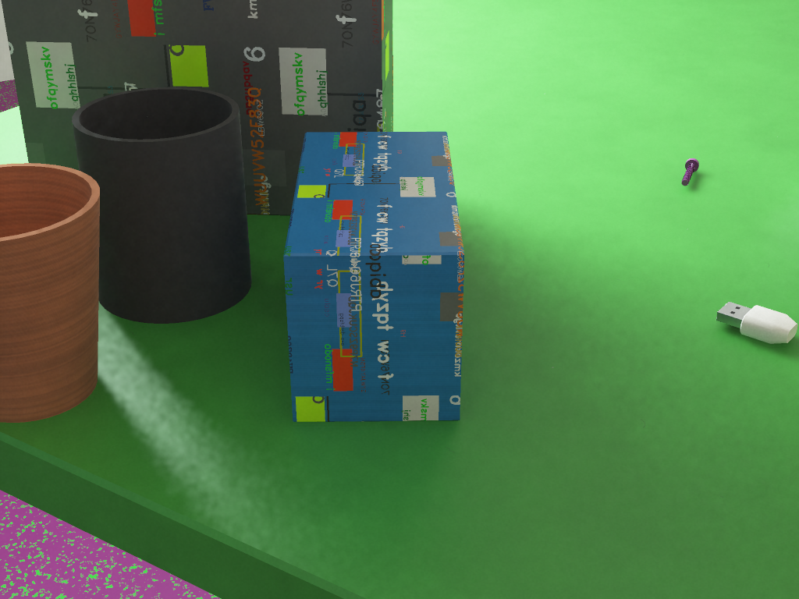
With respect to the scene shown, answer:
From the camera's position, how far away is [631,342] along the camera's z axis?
484mm

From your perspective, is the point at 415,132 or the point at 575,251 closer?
the point at 415,132

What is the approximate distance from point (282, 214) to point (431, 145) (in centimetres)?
13.3

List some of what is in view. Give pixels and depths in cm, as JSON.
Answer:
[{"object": "box", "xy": [374, 279], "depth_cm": 40.2}, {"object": "bolt", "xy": [690, 168], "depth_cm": 63.9}]

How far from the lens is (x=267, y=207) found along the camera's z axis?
596mm

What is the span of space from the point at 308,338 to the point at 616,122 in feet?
1.236

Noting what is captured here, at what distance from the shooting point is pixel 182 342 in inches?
19.07

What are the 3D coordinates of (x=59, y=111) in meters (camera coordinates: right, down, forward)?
(-0.173, -0.096, 0.581)

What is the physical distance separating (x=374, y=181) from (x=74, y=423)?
149mm

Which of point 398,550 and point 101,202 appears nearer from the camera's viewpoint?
point 398,550

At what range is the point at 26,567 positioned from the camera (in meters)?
1.251

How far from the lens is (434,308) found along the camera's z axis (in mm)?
408

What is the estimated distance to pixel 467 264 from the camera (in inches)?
21.60

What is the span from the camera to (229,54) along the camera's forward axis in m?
0.558

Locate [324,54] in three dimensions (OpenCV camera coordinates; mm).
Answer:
(-37, -119, 554)

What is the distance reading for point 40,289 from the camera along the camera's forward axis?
40.3 centimetres

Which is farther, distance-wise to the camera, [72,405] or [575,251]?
[575,251]

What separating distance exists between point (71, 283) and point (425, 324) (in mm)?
129
